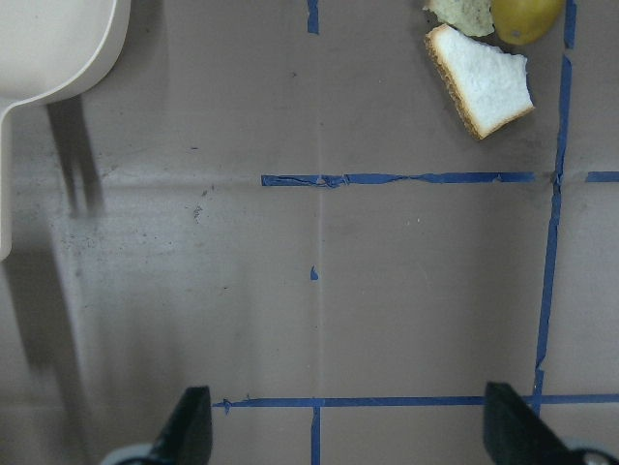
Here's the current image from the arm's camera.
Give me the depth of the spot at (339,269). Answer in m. 0.459 m.
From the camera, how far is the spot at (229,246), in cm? 45.5 cm.
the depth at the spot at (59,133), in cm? 43.6 cm.
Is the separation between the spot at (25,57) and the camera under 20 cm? No.
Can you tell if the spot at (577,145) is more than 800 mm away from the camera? No.
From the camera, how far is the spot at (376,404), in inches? 19.1 in.
